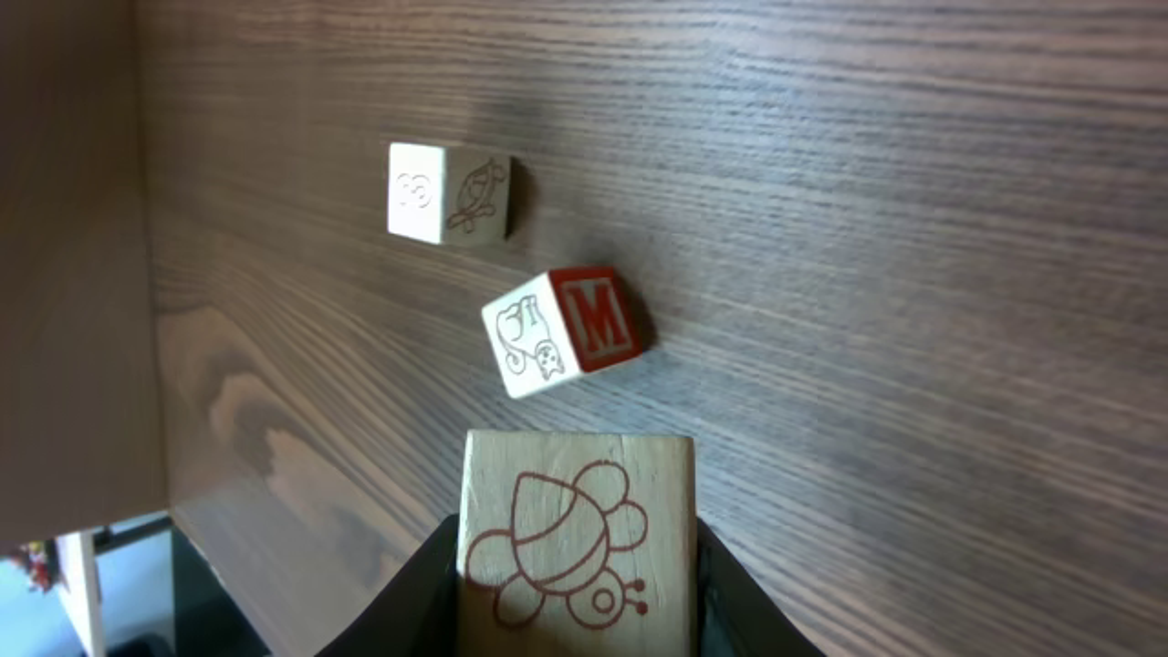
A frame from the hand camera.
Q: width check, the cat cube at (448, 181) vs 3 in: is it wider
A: No
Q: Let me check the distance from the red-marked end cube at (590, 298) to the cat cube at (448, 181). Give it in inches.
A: 2.3 in
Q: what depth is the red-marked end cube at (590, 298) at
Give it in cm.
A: 16.7 cm
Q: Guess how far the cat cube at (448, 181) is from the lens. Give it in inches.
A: 7.2 in
